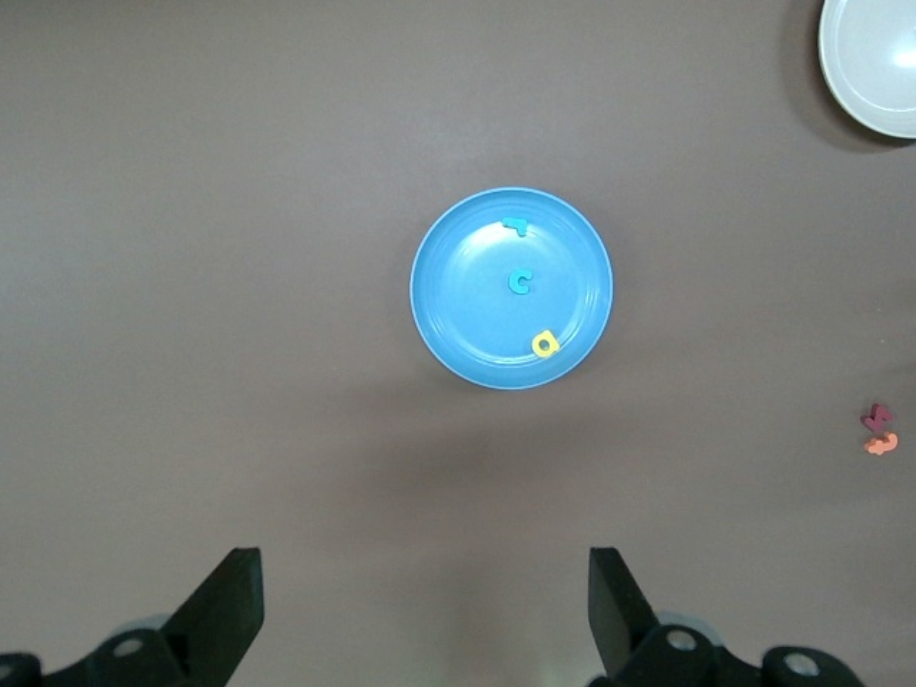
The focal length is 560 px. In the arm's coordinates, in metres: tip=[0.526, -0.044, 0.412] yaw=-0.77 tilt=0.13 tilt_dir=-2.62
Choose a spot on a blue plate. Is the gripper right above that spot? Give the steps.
Blue plate: at (510, 278)
Where the gripper would land: (466, 324)
Error right in the picture ≈ 0.045 m
Error up in the picture ≈ 0.046 m
Picture right, in the arm's axes = (cos(yaw), sin(yaw)) = (cos(-0.77), sin(-0.77)) = (0.718, -0.696)
Picture up, in the arm's axes = (-sin(yaw), cos(yaw)) = (0.696, 0.718)
Move = error right * picture right + error up * picture up = 0.045 * (0.718, -0.696) + 0.046 * (0.696, 0.718) = (0.064, 0.002) m
Target = tip + move = (0.526, -0.044) + (0.064, 0.002) = (0.590, -0.042) m
Length of the move = sqrt(0.064^2 + 0.002^2) = 0.064 m
Lined up (within 0.02 m)? 0.064 >= 0.02, so no
